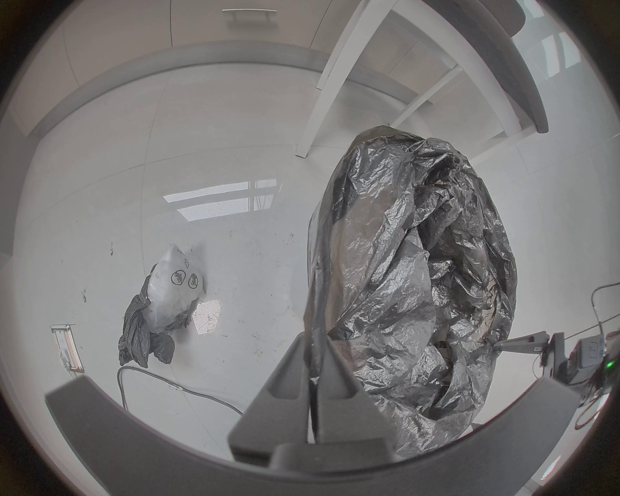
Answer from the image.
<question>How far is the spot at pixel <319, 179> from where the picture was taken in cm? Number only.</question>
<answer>39.3</answer>
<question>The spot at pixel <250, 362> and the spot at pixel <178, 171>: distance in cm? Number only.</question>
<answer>42.0</answer>
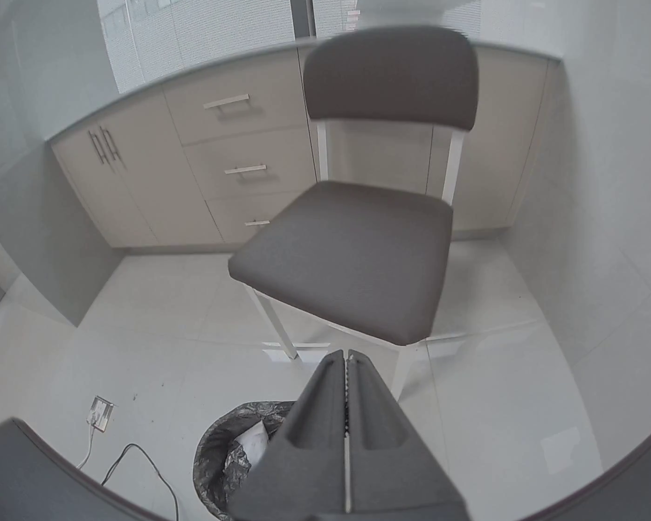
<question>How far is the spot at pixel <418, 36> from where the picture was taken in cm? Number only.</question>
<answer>31.5</answer>
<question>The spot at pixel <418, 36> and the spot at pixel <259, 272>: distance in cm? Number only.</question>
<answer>53.1</answer>
